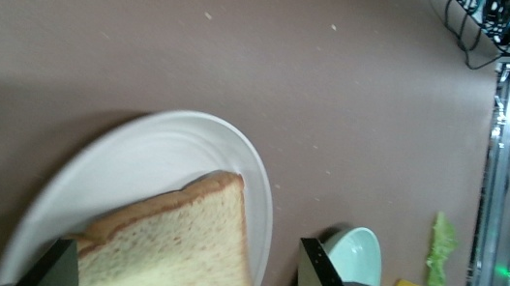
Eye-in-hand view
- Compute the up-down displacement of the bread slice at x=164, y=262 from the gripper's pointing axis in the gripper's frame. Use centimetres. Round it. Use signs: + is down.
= +4
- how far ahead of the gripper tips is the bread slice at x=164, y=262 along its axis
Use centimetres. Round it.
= 6
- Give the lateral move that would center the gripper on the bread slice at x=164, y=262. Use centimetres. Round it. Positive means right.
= -2
